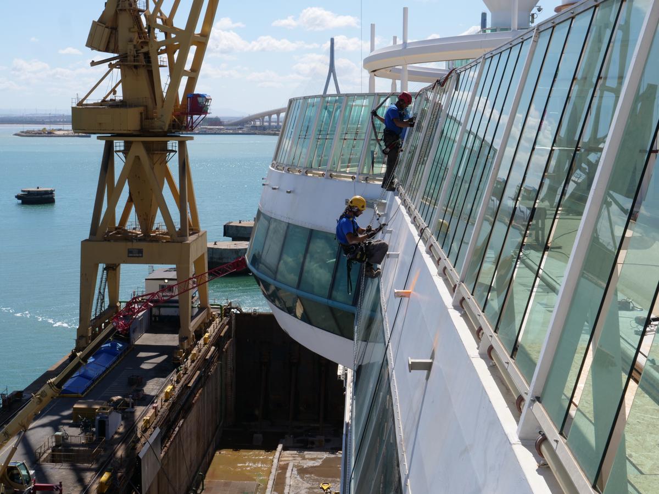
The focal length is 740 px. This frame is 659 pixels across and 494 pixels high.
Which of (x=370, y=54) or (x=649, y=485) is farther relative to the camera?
(x=370, y=54)

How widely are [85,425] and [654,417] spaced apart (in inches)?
1062

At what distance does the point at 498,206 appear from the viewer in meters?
4.84

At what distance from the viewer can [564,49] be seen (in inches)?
166

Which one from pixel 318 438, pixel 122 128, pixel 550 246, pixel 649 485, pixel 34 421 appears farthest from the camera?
pixel 318 438

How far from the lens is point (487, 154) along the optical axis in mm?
5770

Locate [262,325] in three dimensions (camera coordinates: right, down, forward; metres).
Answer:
(-4.02, 4.68, 44.38)

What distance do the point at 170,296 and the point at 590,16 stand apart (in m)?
36.4

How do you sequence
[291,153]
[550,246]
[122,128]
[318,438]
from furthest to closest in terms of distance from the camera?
[318,438]
[122,128]
[291,153]
[550,246]

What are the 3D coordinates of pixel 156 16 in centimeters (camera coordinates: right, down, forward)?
(-784, -1046, 3369)

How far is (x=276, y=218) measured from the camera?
18.8m

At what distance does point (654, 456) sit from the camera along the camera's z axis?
2.27m

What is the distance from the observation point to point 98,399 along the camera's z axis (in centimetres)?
2998

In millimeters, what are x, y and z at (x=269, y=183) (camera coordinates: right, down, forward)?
(-1712, -1821, 21125)

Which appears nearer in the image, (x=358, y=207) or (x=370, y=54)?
(x=358, y=207)

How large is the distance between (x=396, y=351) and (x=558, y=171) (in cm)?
338

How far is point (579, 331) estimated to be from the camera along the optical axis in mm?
2883

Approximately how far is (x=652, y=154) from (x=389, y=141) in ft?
39.8

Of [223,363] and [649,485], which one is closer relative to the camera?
[649,485]

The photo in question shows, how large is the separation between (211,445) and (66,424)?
12071mm

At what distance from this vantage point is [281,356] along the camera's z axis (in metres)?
43.4

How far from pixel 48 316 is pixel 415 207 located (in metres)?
46.6

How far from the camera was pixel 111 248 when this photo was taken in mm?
34031
